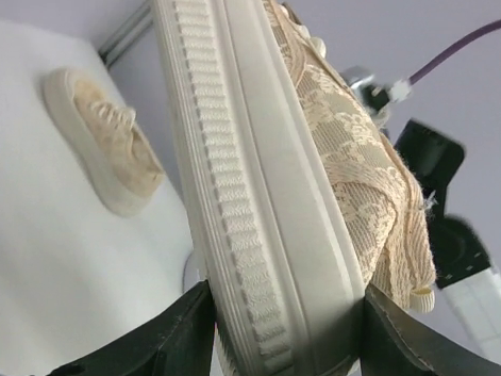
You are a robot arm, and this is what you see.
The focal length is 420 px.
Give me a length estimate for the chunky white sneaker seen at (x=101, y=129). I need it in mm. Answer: 243 millimetres.
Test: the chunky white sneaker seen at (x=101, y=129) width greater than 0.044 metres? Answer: Yes.
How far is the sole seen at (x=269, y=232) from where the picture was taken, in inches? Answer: 4.8 inches.
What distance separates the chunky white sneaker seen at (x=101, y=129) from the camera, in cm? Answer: 62.2 centimetres.
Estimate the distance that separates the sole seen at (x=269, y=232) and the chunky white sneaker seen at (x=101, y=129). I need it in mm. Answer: 590 millimetres.
